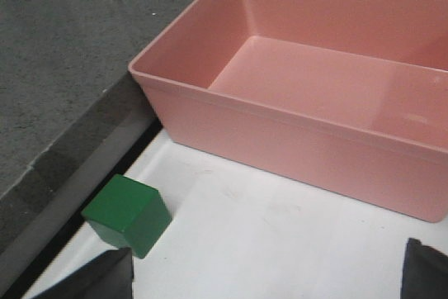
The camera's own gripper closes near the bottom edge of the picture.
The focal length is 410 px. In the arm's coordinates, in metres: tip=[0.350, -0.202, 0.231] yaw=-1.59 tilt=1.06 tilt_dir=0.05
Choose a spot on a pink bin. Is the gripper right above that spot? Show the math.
Pink bin: at (361, 99)
Going straight down, the gripper lands: below the image
Error right in the image ≈ 0.096 m
Error up in the image ≈ 0.327 m
Image right, in the arm's axes = (cos(yaw), sin(yaw)) = (cos(-1.59), sin(-1.59)) = (-0.019, -1.000)
Image up, in the arm's axes = (-sin(yaw), cos(yaw)) = (1.000, -0.019)
Move = error right · image right + error up · image up = 0.096 · (-0.019, -1.000) + 0.327 · (1.000, -0.019) = (0.325, -0.102) m
Target = tip + move = (0.350, -0.202) + (0.325, -0.102) = (0.675, -0.304) m
Distance to move = √(0.325² + (-0.102)²) = 0.341 m
Lined up (within 0.02 m)? 0.341 ≥ 0.02, so no
